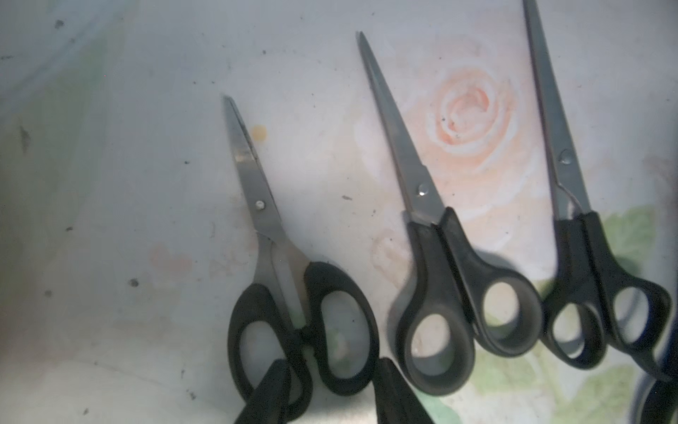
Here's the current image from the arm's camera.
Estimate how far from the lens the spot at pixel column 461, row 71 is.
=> That's 10.0 cm.
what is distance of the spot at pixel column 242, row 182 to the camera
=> It's 9.3 cm away.
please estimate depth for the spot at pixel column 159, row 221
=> I'd estimate 9.1 cm.
